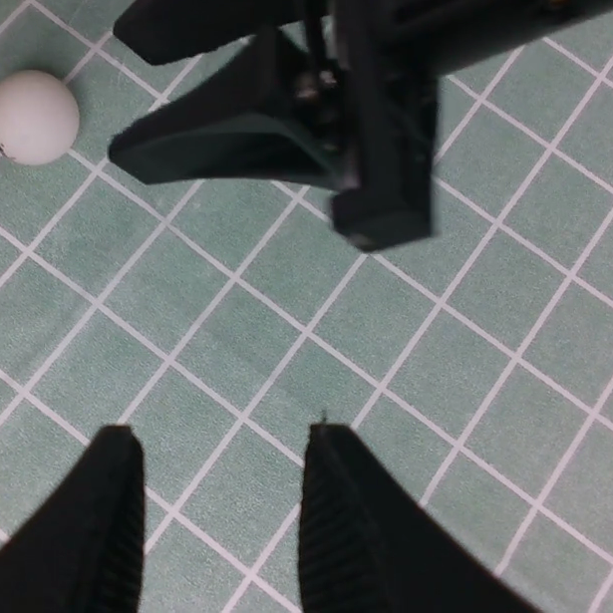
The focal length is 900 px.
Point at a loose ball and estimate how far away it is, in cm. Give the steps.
Location: (31, 116)
Edges: (0, 150), (65, 85)
Span in the image = √((65 - 0)² + (150 - 85)²) = 92 px
Actual span ≈ 3.8 cm
Depth = focal length · actual span / span in the image = 900 · 3.8 / 92 = 37.2 cm
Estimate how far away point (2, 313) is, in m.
0.371
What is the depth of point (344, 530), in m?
0.092
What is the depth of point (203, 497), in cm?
35.6
